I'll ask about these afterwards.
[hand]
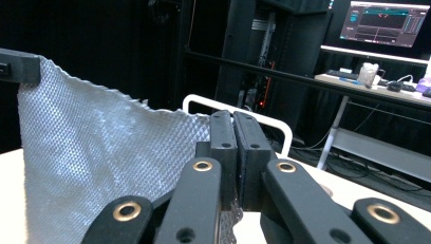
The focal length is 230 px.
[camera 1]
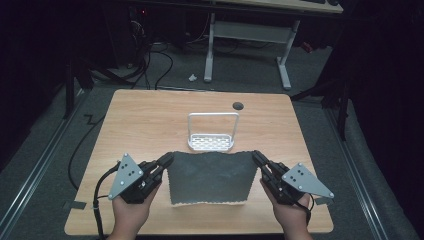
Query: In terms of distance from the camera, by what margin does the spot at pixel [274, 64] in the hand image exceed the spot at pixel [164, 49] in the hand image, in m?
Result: about 0.49 m
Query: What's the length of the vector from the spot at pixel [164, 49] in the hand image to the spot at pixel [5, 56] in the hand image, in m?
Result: about 1.45 m
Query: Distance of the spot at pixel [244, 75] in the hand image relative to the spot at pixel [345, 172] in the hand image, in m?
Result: about 1.09 m
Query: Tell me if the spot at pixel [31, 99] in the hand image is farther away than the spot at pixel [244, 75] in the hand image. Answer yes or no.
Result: no
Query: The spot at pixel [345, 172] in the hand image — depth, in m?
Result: about 1.75 m
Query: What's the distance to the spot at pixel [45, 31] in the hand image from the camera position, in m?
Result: about 1.05 m
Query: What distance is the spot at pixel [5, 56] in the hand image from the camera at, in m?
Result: about 0.19 m
